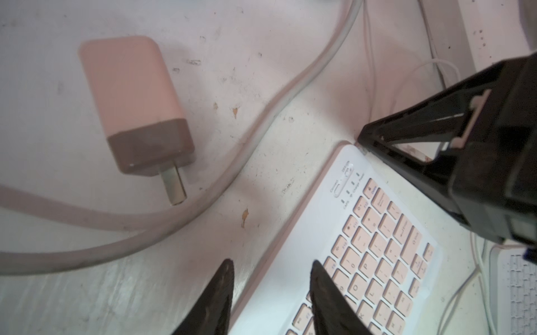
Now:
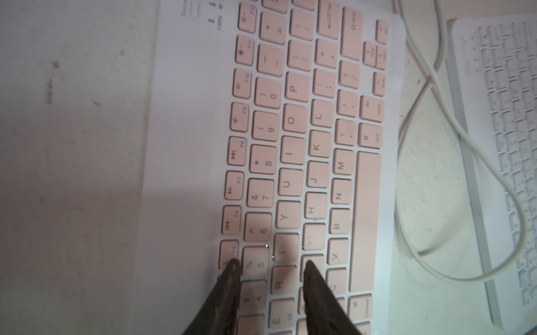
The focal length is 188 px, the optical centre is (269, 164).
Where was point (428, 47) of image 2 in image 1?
[485, 265]
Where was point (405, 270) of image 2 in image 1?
out of view
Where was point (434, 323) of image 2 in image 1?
out of view
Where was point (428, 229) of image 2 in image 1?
out of view
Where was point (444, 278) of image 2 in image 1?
out of view
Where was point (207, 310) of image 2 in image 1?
on the gripper
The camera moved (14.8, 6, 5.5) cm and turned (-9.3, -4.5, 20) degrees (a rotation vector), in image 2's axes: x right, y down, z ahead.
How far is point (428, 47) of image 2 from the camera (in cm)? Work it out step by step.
Match in image 1: (485, 265)
Lens distortion: small, but non-square pixels can throw off triangulation
Depth ≈ 13.0 cm
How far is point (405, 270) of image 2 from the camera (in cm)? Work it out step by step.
Match in image 1: out of view, so can't triangulate
Depth ≈ 12.2 cm
